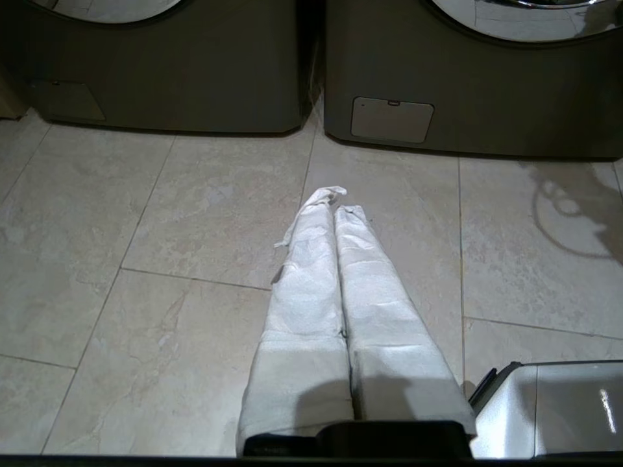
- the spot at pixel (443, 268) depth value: 84.0 cm
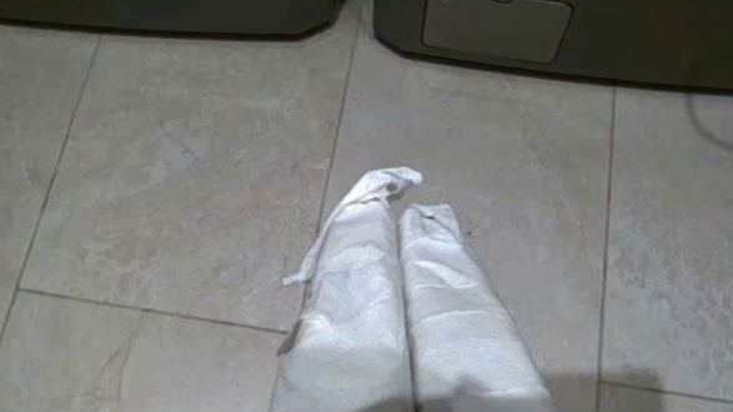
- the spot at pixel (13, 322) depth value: 92.5 cm
